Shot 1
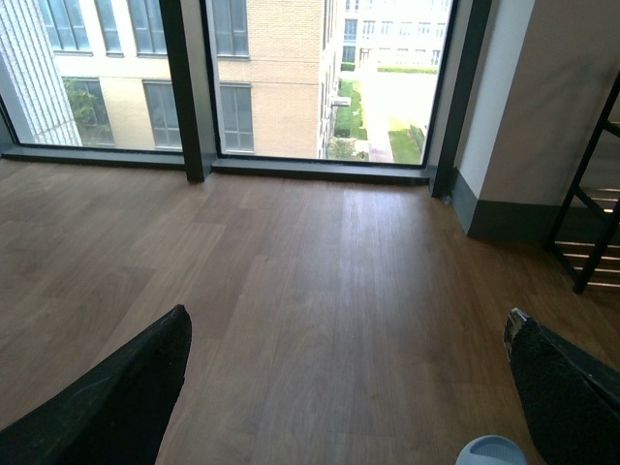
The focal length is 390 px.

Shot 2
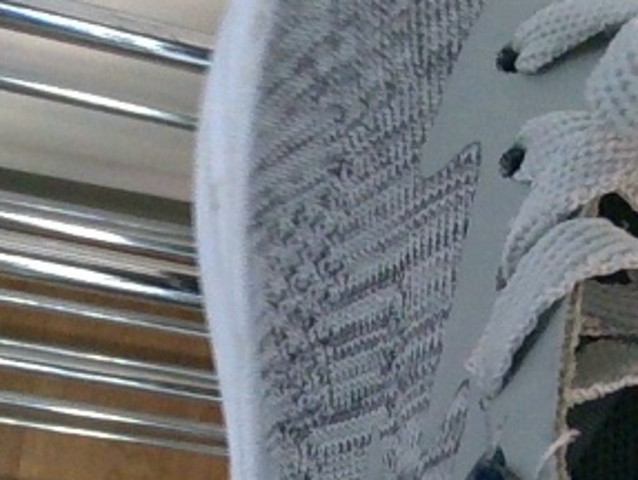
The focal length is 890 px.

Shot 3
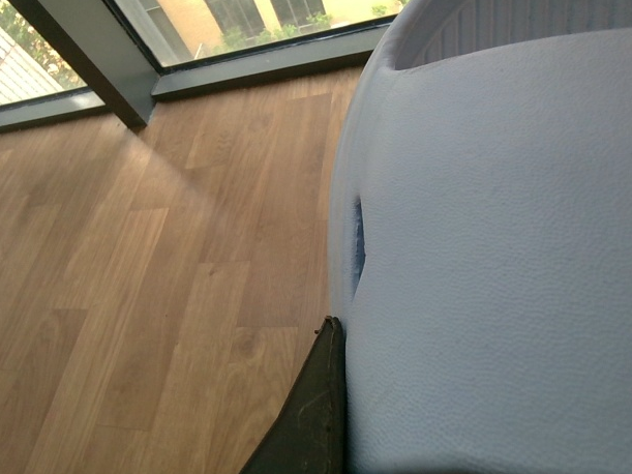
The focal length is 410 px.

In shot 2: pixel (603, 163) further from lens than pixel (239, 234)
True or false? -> false
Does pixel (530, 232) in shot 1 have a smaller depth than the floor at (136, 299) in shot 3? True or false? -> false
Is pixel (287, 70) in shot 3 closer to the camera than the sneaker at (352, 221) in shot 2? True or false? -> true
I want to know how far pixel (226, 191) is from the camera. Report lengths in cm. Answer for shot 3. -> 6.6
